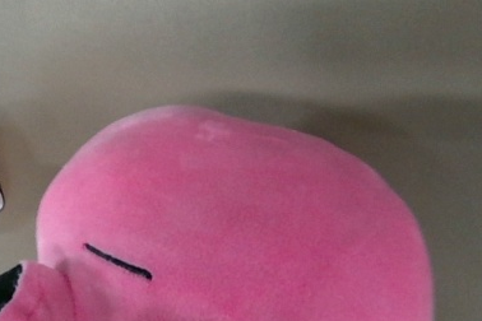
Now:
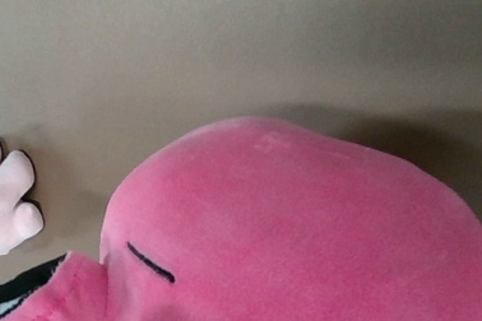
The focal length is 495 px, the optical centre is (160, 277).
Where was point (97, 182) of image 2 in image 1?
[59, 156]
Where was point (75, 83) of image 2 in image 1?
[35, 55]
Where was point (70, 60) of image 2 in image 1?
[29, 32]
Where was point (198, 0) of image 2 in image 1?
out of view
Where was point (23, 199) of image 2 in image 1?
out of view
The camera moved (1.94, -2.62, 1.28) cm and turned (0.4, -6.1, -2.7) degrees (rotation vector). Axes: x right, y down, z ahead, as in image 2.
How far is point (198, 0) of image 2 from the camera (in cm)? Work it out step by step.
In image 1: out of view, so can't triangulate
Depth ≈ 31.6 cm
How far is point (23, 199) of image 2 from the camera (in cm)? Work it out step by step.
In image 1: out of view, so can't triangulate
Depth ≈ 56.3 cm
